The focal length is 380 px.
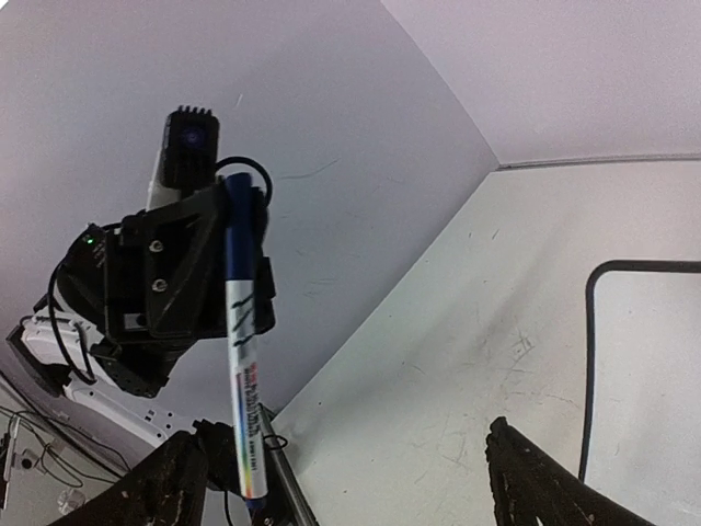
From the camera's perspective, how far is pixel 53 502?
499mm

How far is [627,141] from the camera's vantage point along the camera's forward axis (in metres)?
0.495

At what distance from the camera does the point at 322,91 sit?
2.152ft

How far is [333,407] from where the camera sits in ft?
1.905

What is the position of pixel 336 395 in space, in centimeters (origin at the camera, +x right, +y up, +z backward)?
(-1.0, -21.7, -60.1)

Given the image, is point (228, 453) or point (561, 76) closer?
point (228, 453)

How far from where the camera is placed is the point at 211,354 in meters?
0.644

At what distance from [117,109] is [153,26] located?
0.165 metres

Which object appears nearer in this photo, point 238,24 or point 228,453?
point 228,453

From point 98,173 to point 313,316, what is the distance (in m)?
0.470

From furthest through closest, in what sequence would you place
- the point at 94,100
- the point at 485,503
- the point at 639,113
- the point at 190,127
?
the point at 94,100, the point at 639,113, the point at 485,503, the point at 190,127

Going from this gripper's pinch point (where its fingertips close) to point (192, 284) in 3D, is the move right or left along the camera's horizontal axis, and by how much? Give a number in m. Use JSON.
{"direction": "left", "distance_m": 0.068}

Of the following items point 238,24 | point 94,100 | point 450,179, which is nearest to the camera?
point 94,100

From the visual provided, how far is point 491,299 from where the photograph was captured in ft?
1.687

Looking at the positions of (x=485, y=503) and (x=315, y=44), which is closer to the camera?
(x=485, y=503)

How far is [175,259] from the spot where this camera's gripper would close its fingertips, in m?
0.131

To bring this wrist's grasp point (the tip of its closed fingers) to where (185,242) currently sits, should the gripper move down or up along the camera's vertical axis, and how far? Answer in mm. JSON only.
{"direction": "up", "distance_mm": 62}

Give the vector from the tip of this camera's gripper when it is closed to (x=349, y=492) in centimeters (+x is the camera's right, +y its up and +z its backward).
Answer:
(0.7, -23.9, -32.7)

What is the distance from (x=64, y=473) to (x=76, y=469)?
0.108 feet

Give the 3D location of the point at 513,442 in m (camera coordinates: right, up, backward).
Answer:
(0.045, -0.047, -0.086)

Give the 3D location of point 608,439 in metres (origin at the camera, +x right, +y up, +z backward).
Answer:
(0.174, -0.115, -0.186)

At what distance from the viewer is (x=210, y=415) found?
2.159ft

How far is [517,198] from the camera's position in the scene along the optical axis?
64.6cm

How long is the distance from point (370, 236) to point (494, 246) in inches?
9.49

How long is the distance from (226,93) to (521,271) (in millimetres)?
563

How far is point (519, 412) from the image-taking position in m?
0.351

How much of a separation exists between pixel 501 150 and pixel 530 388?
0.611 m
